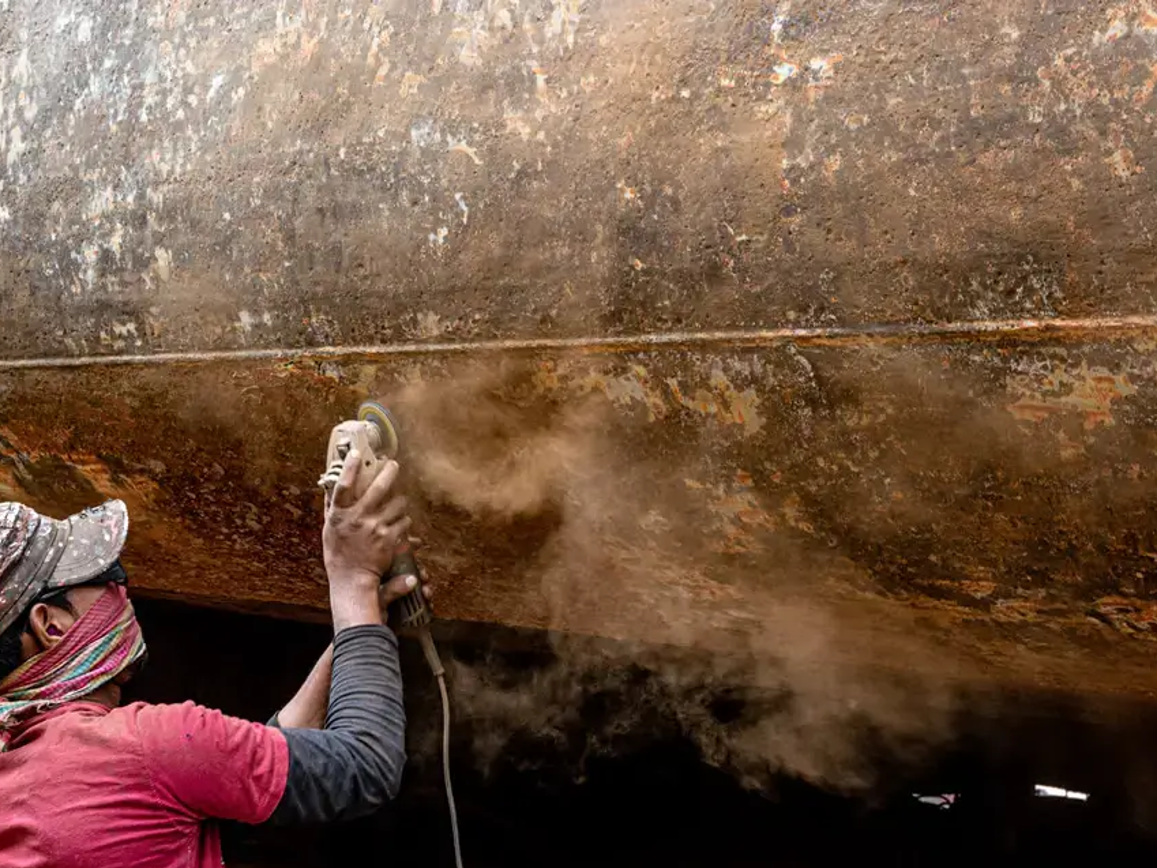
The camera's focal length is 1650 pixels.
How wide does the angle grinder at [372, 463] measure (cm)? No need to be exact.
10 centimeters.
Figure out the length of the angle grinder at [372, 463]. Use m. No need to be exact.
0.32 meters.
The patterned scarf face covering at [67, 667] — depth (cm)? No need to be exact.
184 centimeters.
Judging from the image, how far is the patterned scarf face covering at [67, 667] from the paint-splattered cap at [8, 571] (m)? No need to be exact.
0.13 meters.
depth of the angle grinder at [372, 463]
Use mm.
1895 millimeters.
